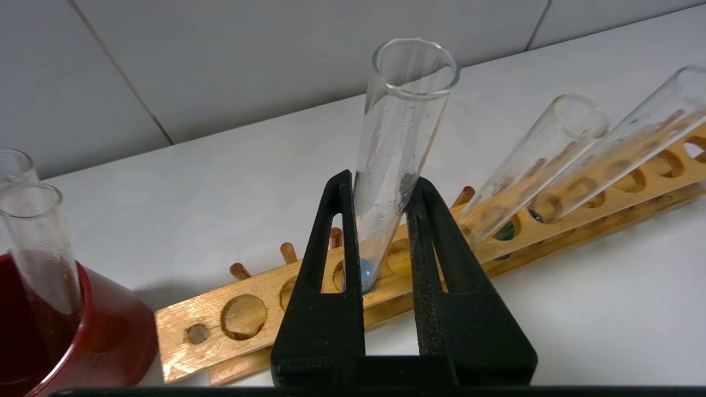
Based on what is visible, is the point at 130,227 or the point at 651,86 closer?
the point at 130,227

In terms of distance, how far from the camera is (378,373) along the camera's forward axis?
6.1 centimetres

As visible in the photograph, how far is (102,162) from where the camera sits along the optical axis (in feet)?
1.098

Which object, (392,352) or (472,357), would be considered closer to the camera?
(472,357)

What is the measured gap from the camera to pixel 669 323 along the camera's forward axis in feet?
0.832

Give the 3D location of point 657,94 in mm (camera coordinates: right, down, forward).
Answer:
(109, -36, 125)

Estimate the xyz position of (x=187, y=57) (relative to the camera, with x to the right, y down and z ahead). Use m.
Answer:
(-0.128, -0.109, 0.279)

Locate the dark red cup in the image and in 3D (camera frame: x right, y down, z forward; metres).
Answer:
(77, 342), at (-0.129, 0.070, 0.167)

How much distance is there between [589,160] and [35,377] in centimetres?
32.3

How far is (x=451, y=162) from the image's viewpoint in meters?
0.324

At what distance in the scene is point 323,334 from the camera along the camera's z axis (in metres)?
0.073

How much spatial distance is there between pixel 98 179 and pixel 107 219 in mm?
46

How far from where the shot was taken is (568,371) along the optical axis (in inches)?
9.40

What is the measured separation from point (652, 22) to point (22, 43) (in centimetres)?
62.0

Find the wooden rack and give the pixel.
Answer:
(249, 308)

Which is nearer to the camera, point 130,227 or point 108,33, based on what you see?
point 108,33

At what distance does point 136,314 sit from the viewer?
0.223 meters

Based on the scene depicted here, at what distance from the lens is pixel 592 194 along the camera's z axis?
17.3cm

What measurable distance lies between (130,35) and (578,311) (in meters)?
0.380
